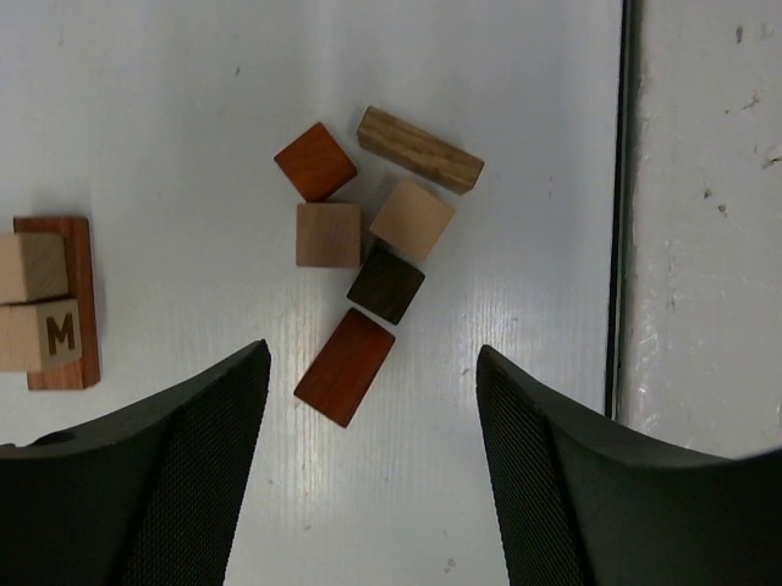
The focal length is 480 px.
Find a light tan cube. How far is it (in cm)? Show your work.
Location: (42, 332)
Endpoints: (36, 304), (42, 370)
Span in the image = √((42 - 36)² + (370 - 304)²) = 66 px
True span ≈ 3.0 cm
Depth = focal length · true span / span in the image = 480 · 3.0 / 66 = 21.8 cm
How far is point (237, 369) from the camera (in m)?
0.119
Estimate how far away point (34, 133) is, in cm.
24.5
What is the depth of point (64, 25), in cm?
23.9
